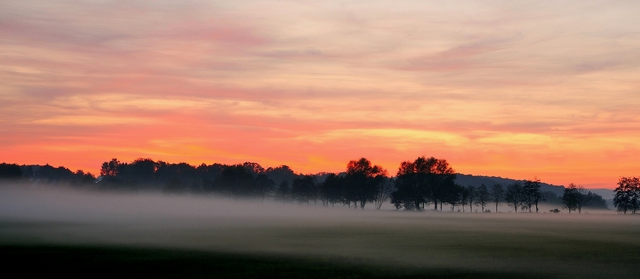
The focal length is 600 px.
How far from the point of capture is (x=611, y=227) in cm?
7971

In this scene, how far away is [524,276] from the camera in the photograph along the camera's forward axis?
31.1 m

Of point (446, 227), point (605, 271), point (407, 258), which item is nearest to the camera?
point (605, 271)

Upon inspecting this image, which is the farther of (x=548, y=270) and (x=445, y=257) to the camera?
(x=445, y=257)

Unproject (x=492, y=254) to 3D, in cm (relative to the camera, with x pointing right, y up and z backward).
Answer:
(1201, -801, -4151)

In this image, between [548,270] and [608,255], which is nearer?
[548,270]

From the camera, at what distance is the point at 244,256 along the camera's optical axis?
3938 centimetres

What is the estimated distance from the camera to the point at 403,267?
34473 millimetres

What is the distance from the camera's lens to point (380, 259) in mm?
38196

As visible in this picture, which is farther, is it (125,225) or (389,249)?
(125,225)

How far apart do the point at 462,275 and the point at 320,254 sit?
484 inches

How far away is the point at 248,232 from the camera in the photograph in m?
65.9

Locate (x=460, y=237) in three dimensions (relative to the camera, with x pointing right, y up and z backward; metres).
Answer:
(13.57, -9.53, -57.64)

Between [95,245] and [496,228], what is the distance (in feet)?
164

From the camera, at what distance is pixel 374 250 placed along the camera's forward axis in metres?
43.8

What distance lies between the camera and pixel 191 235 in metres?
58.9

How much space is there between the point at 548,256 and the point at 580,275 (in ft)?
29.2

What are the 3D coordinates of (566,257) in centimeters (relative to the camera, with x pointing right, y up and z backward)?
(1628, -780, -3922)

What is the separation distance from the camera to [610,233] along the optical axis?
6511cm

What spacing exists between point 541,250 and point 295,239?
21483mm

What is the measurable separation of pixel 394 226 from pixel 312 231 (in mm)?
16417

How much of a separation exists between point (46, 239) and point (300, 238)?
72.9ft

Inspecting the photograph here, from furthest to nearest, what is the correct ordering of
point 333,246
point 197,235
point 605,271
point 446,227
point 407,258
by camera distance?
1. point 446,227
2. point 197,235
3. point 333,246
4. point 407,258
5. point 605,271
